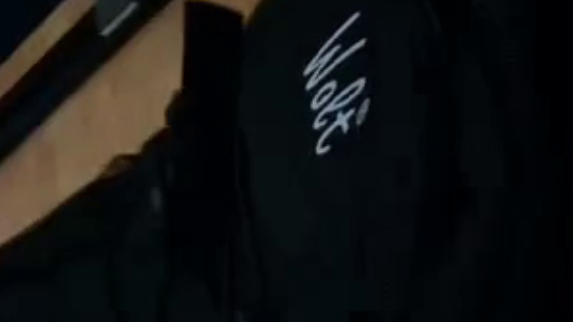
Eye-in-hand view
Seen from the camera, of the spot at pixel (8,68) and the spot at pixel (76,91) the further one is the spot at pixel (8,68).
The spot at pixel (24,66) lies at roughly 0.809 meters from the camera.
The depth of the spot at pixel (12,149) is 0.757 meters.
